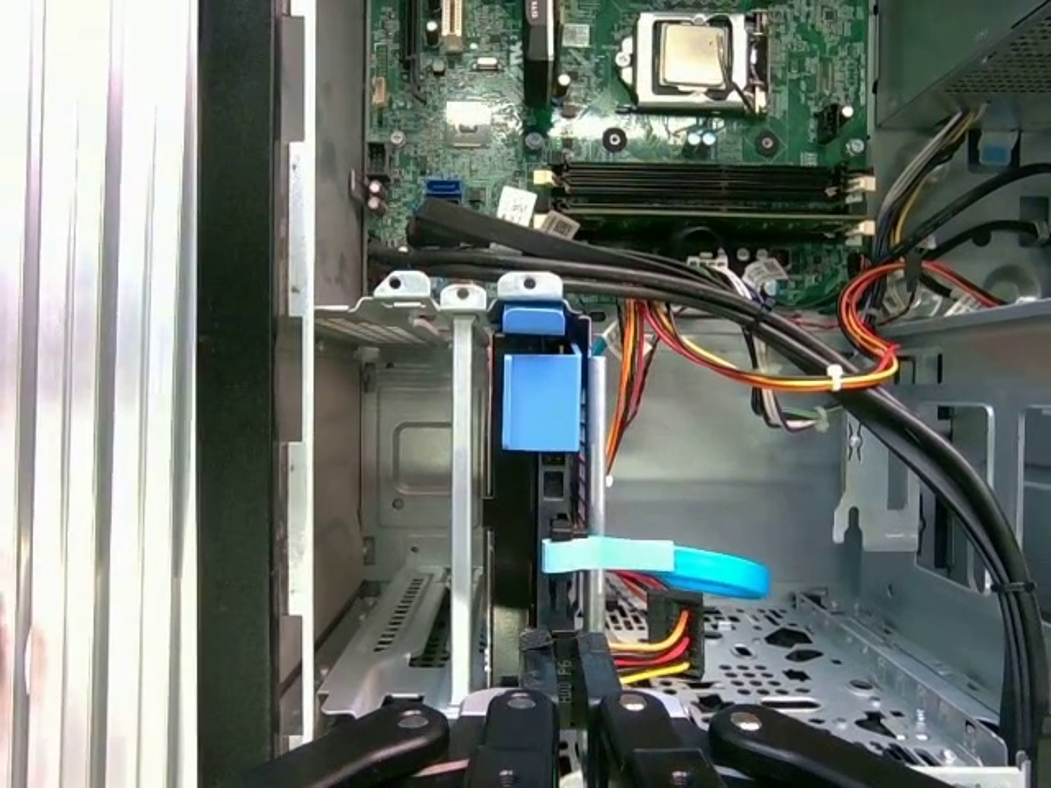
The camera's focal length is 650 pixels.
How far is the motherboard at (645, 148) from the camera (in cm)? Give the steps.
Physical size: about 24.6 cm
Opposite edges: (368, 140), (865, 155)
Size in the image = sqrt((865 - 368)^2 + (155 - 140)^2) = 497 px
Depth = focal length * physical size / size in the image = 650 * 24.6 / 497 = 32.2 cm
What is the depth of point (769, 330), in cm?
25.8
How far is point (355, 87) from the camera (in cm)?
30.0
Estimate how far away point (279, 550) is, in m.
0.164
